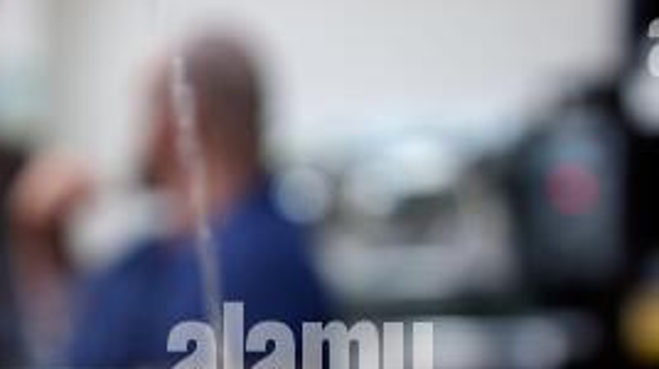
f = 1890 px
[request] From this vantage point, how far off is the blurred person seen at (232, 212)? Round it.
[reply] 340 centimeters.
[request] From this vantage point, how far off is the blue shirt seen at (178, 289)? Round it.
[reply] 338 centimeters.
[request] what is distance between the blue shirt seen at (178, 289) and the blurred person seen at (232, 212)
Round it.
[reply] My estimate is 17 centimeters.
